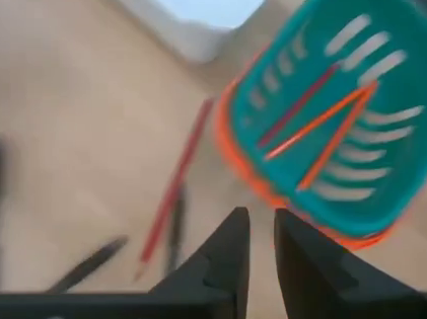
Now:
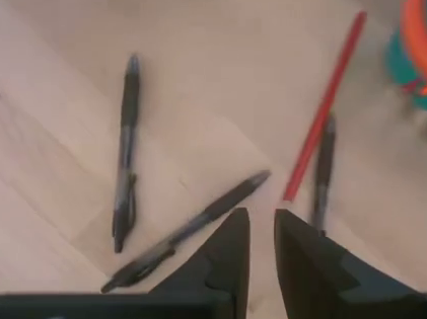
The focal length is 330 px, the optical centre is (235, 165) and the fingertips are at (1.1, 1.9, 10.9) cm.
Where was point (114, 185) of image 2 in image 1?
out of view
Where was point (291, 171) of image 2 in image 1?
[148, 235]
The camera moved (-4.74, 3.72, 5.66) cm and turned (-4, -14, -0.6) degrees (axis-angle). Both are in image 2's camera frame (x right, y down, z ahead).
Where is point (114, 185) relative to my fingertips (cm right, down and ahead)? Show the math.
Same point in image 1: out of view, so can't triangulate
Depth by eye ≈ 24.4 cm
Right of the camera = (x − centre x) × depth ÷ focal length = (114 − 235) × 24.4 ÷ 330 = -8.9 cm
Down from the camera = (y − centre y) × depth ÷ focal length = (185 − 165) × 24.4 ÷ 330 = 1.5 cm
Offset = (right, down, depth) − fingertips = (-8.9, 1.5, 24.4) − (1.1, 1.9, 10.9) = (-10.0, -0.4, 13.5) cm
Between the fingers? no
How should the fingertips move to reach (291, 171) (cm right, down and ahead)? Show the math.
Same point in image 1: (148, 235)
Lens distortion: small
With the camera's turn undone = (148, 235) rotated by (4, 14, 0.6) degrees = (231, 209)
Shift in x = 231 − 291 = -60 px
Pixels from centre = 231 − 235 = -4 px
Depth = (focal length × move right − pixels from centre × move ahead) ÷ shift = (330 × (-4.74) − (-4) × 5.66) ÷ (-60) = (-1564.2 − (-22.64)) ÷ (-60) = -1541.56 ÷ (-60) = 25.7 cm
Right of the camera = (x − centre x) × depth ÷ focal length = (291 − 235) × 25.7 ÷ 330 = 4.4 cm
Down from the camera = (y − centre y) × depth ÷ focal length = (171 − 165) × 25.7 ÷ 330 = 0.5 cm
Offset = (right, down, depth) − fingertips = (4.4, 0.5, 25.7) − (1.1, 1.9, 10.9) = (3.3, -1.4, 14.8) cm
Between the fingers? no
